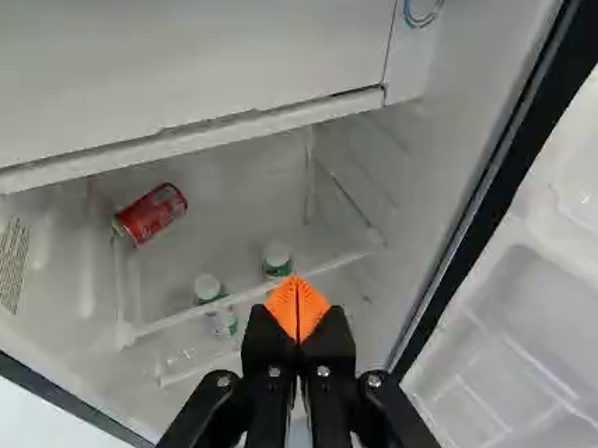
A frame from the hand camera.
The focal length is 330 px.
Of the red can at (x=150, y=213) and the spot at (x=16, y=62), the one nearer the lens is the spot at (x=16, y=62).
As far as I can tell, the spot at (x=111, y=150) is 273 mm from the camera.
Looking through the camera, the capped bottles at (x=277, y=259) are about 554 mm away.
As far as I can tell, the spot at (x=4, y=200) is 278 mm from the camera.
